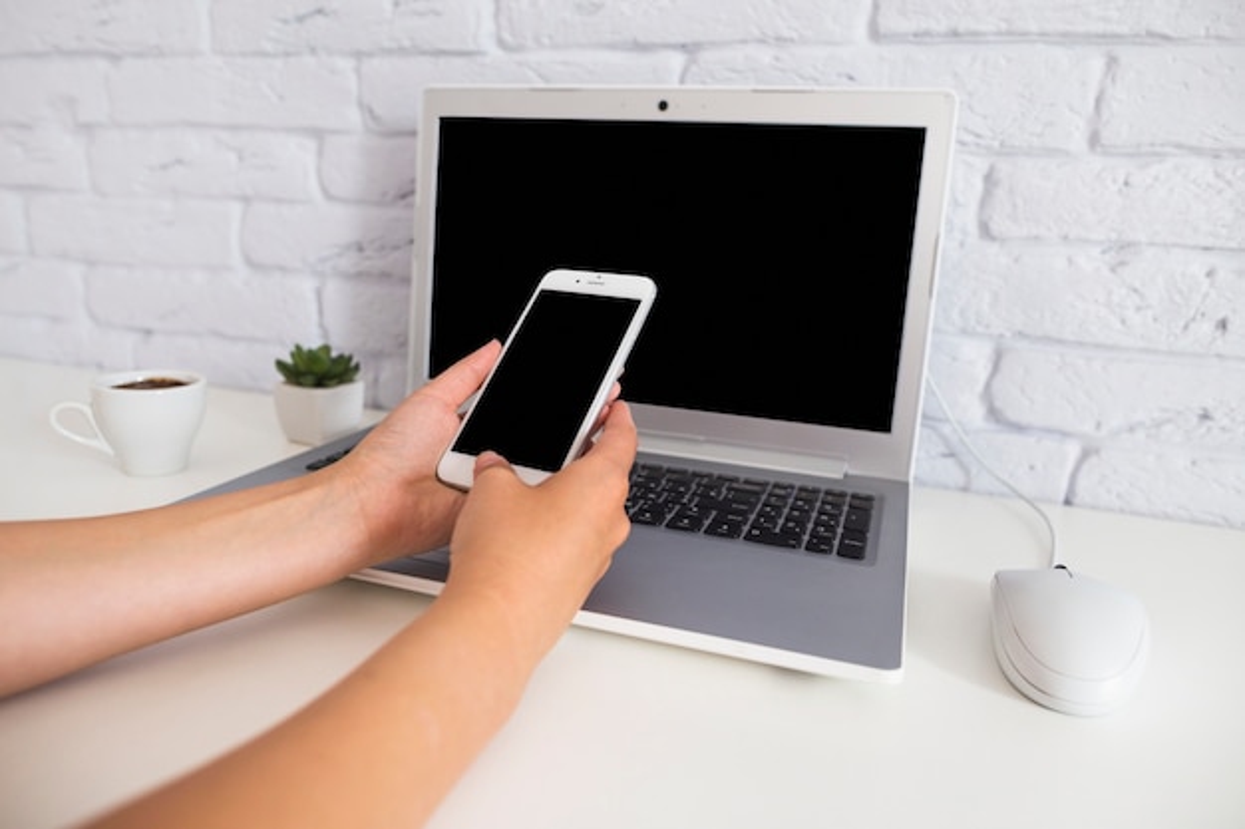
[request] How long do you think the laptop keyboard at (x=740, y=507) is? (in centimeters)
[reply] ~30.9 centimeters
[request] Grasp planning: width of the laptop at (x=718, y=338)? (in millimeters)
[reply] ~404 millimeters
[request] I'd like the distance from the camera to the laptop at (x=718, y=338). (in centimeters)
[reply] ~67.2 centimeters
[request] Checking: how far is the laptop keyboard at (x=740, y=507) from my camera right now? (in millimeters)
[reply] ~596 millimeters
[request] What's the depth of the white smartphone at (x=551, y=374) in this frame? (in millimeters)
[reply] ~540 millimeters
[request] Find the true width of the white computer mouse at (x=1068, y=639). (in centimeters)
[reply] ~5.8 centimeters
